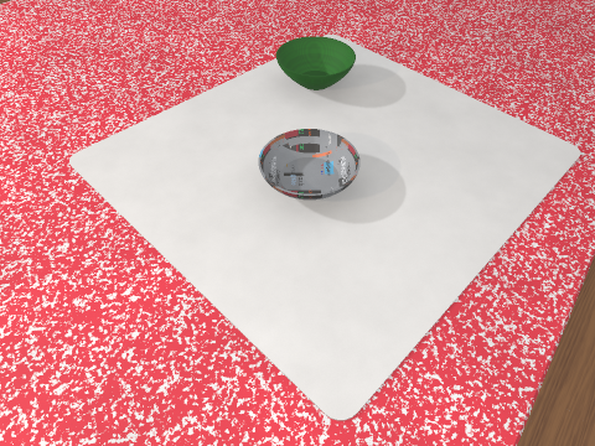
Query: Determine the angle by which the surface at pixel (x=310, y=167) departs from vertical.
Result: About 90°
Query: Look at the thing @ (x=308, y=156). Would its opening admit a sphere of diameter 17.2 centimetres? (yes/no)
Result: No
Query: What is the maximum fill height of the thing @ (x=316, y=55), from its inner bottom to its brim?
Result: About 2.9 centimetres
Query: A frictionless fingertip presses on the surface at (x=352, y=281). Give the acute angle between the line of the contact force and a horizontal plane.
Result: About 90°
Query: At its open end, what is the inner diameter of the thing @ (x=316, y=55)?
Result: About 8.4 centimetres
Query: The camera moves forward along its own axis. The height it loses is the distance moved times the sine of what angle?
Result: About 49°
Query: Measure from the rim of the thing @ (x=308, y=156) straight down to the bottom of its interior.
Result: About 1.9 centimetres
